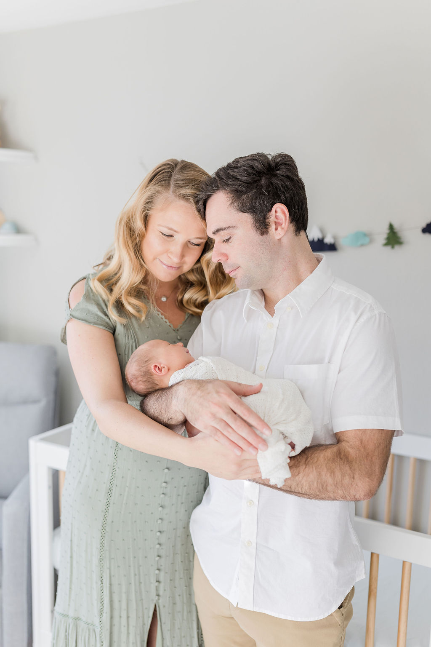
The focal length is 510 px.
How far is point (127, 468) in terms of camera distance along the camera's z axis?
1.42 m

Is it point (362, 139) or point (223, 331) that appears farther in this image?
point (362, 139)

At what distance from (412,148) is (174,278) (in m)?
1.05

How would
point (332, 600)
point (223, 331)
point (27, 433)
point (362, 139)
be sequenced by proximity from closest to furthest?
point (332, 600) < point (223, 331) < point (362, 139) < point (27, 433)

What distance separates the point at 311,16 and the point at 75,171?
1.32m

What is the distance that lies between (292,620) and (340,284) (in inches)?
30.8

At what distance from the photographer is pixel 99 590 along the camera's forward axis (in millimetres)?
1419

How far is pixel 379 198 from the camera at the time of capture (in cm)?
198

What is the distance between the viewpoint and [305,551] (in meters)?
1.16

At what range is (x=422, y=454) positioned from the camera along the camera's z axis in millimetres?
2002

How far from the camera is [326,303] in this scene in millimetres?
1222

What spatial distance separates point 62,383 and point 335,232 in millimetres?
1665

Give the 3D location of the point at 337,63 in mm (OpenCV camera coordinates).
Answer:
(470, -997, 1972)

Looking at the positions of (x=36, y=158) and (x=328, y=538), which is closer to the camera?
(x=328, y=538)

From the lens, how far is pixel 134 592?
1.42m

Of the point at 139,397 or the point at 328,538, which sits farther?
the point at 139,397

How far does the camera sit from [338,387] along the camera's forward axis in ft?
3.71

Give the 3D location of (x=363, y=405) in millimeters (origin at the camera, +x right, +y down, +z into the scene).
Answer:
(310, 171, 1071)

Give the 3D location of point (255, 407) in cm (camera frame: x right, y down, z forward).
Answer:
(8, 18, 108)

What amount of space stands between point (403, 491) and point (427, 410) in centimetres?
38

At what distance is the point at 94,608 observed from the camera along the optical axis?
4.69 feet

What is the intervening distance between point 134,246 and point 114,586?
95 cm

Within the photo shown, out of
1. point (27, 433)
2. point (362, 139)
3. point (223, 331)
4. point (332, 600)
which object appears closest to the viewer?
point (332, 600)
